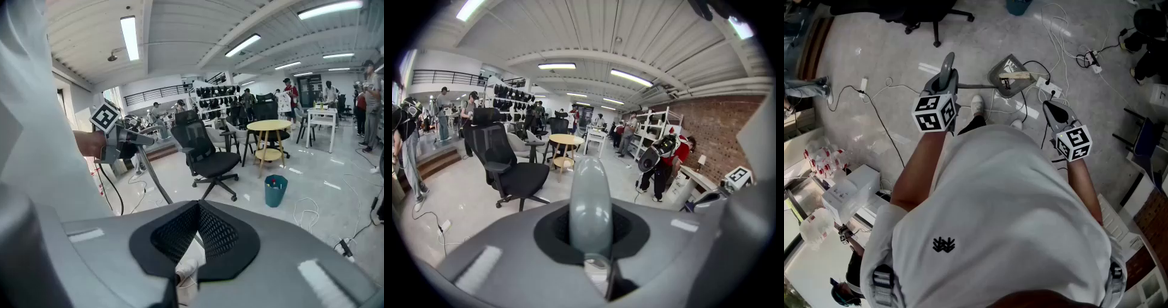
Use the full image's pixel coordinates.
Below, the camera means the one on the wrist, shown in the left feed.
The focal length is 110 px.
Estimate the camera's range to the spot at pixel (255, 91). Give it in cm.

487.7

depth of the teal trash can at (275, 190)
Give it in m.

0.753

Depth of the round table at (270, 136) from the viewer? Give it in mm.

1435

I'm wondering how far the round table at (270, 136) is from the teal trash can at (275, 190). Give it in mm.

1055

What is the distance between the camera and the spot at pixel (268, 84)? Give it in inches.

164.5

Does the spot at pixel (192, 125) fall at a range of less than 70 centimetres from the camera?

No.

